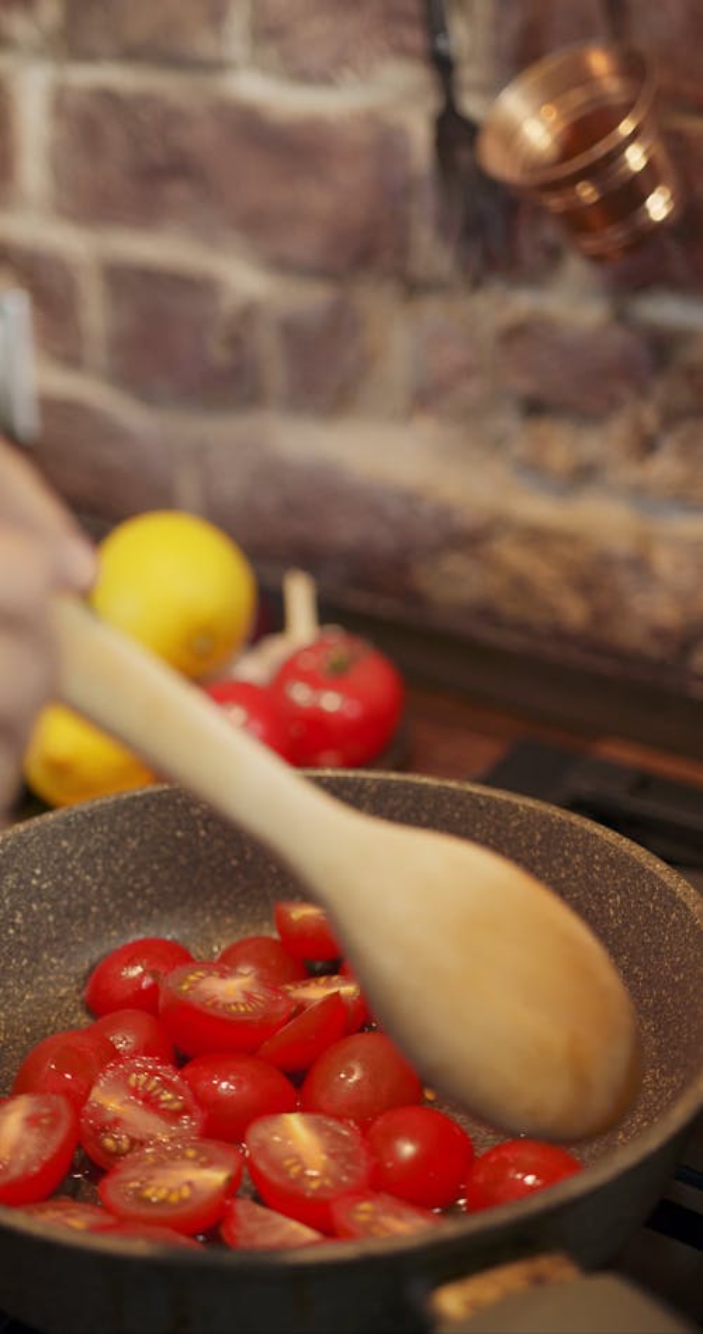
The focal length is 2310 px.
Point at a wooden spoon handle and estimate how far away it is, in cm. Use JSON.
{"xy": [179, 728], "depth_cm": 59.0}
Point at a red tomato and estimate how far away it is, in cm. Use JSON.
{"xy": [175, 1184], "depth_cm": 59.1}
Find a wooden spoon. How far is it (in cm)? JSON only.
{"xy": [394, 908], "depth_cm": 60.4}
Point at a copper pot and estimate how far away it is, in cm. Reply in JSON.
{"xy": [587, 145], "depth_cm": 81.0}
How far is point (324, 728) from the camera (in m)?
0.872
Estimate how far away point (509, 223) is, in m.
0.909
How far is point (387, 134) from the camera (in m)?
0.935
